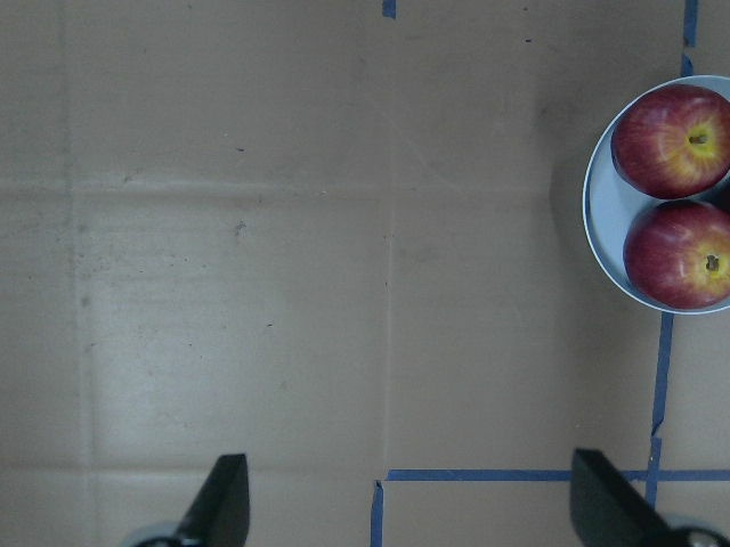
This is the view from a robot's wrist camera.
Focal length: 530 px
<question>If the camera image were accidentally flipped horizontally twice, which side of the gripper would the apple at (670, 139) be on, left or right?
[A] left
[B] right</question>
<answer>B</answer>
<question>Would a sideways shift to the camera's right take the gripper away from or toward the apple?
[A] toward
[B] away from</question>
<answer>A</answer>
